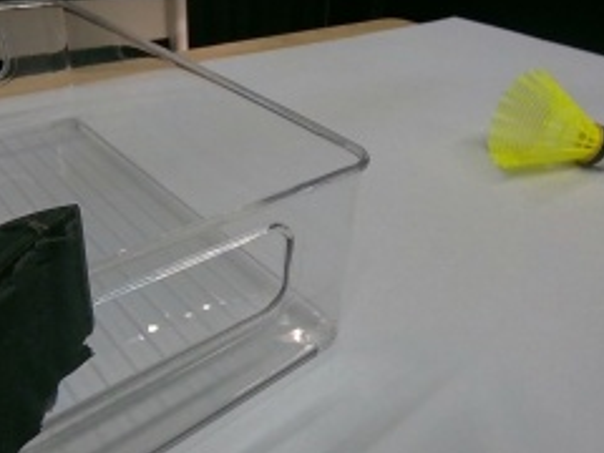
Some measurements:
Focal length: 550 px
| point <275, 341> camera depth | 19 centimeters |
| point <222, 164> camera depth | 24 centimeters |
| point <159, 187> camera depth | 29 centimeters |
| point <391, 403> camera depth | 19 centimeters |
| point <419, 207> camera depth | 30 centimeters |
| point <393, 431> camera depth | 18 centimeters |
